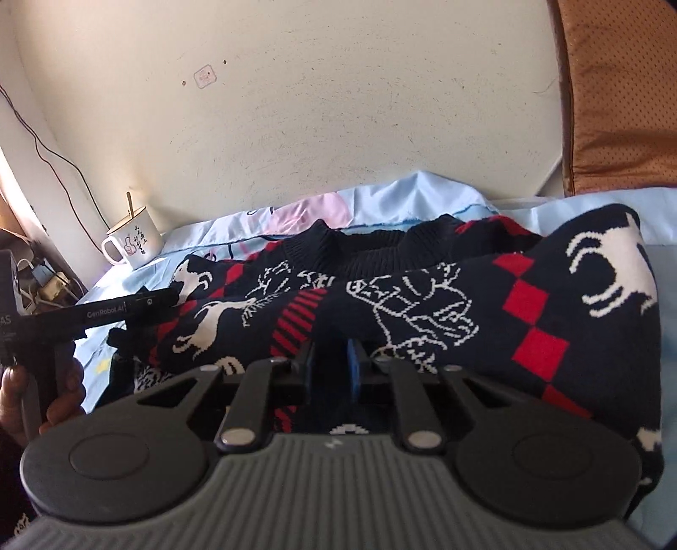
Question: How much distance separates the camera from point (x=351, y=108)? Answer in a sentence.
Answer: It's roughly 10.9 inches from the lens.

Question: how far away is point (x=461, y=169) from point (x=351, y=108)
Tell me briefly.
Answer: Looks like 4.8 inches.

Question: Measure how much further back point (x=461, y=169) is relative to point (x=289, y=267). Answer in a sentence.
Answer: Point (x=461, y=169) is farther by 1.5 inches.

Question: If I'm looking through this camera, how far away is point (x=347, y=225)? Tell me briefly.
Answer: Close to 12.0 inches.

